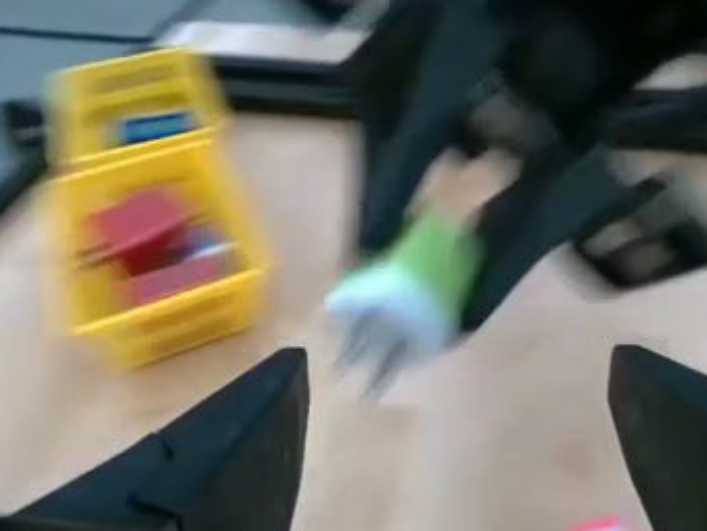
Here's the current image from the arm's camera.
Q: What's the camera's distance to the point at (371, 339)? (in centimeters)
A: roughly 16.7 centimeters
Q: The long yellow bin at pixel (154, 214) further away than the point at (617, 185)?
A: yes
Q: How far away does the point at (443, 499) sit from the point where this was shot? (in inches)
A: roughly 13.1 inches
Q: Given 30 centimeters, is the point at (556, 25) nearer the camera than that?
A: yes
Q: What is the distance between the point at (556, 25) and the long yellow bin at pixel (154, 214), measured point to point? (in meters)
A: roughly 0.298 meters
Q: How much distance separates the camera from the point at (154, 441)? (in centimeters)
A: roughly 7.5 centimeters
